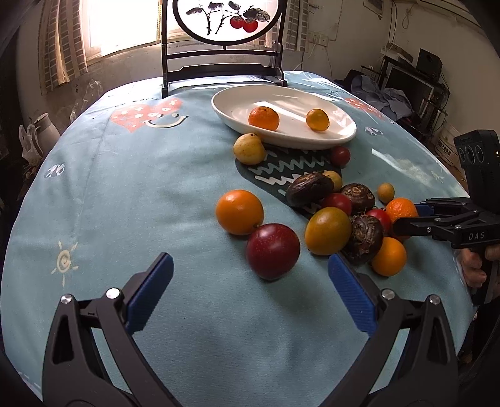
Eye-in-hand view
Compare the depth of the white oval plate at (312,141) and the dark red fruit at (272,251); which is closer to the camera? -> dark red fruit
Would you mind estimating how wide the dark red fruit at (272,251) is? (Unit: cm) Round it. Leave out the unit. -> 4
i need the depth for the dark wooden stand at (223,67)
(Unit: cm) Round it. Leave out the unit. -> 47
